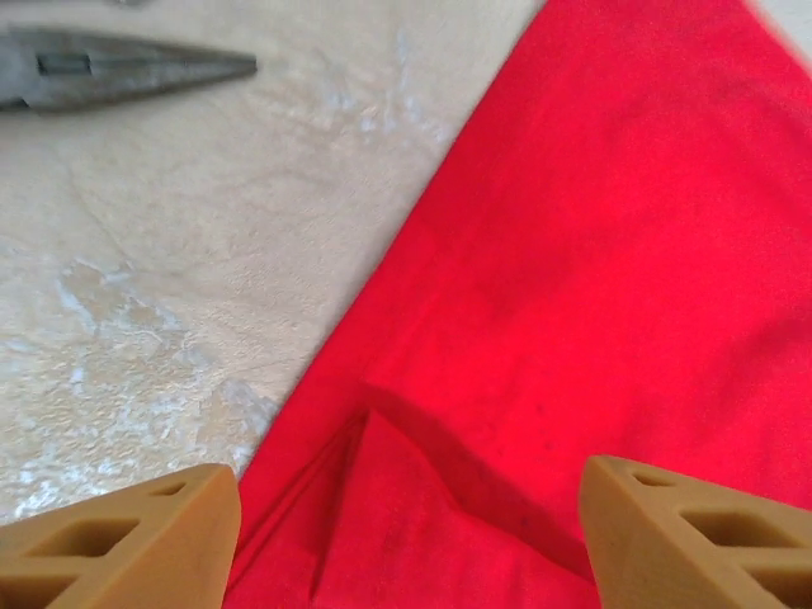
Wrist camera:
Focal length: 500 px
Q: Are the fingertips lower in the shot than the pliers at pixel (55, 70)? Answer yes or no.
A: yes
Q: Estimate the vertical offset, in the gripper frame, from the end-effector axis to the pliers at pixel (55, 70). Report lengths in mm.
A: up by 70 millimetres
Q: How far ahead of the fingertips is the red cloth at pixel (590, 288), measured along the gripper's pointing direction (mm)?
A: 81 millimetres
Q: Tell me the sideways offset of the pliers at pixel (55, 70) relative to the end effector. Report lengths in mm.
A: left by 85 millimetres
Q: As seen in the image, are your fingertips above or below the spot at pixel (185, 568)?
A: above
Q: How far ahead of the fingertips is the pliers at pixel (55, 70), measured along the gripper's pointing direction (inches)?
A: 2.4 inches
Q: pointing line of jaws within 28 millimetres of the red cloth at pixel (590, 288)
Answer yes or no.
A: no
